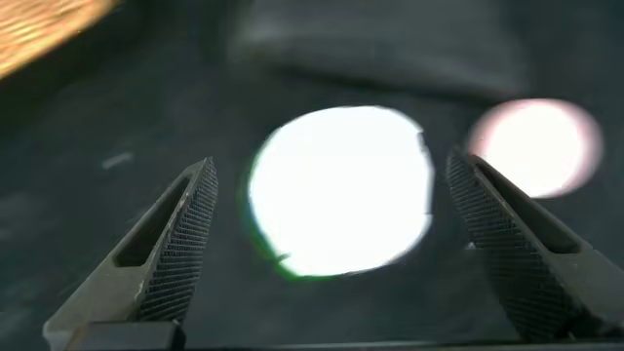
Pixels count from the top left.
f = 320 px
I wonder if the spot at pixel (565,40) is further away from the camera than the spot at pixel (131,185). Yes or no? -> yes
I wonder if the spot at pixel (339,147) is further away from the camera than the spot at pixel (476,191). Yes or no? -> yes
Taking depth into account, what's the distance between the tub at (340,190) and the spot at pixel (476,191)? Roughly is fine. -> 9 cm
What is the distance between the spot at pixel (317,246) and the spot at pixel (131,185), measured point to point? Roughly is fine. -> 12 cm
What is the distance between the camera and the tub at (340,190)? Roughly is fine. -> 19 cm
